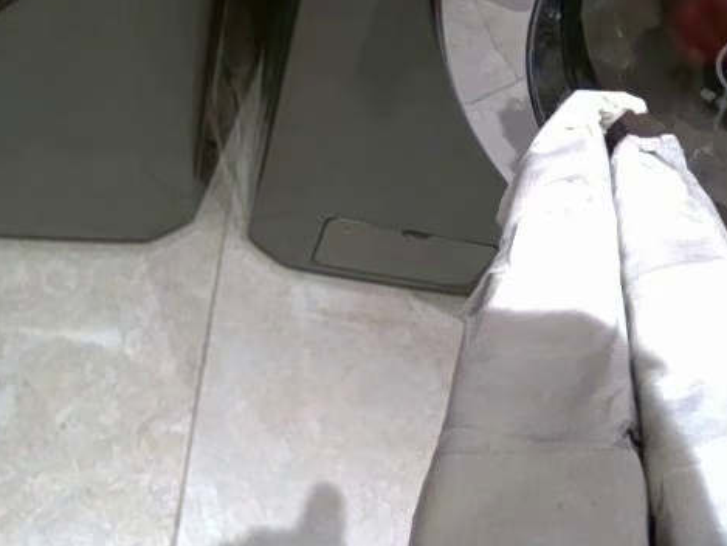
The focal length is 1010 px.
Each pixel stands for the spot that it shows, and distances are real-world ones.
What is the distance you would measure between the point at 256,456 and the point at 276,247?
0.667ft

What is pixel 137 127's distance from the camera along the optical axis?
843 millimetres

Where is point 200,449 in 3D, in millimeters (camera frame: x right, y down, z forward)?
(-149, 163, 1000)

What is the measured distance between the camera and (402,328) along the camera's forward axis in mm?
1083

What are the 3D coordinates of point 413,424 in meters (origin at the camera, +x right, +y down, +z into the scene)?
(0.052, 0.150, 1.041)

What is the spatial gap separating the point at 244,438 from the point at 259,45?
37.8 centimetres

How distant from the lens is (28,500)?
3.150ft

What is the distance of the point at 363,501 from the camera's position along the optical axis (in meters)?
1.006

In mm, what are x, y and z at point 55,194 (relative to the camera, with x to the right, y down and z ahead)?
(-268, -71, 945)

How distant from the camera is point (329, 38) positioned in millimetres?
701

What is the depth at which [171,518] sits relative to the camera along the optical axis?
0.973m

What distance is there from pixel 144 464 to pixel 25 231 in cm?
24.9

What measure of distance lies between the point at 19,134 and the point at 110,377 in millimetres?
267

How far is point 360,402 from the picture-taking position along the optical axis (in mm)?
1043

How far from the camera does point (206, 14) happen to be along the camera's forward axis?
735mm

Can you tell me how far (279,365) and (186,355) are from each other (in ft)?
0.293

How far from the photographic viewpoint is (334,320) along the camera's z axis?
1.073 metres
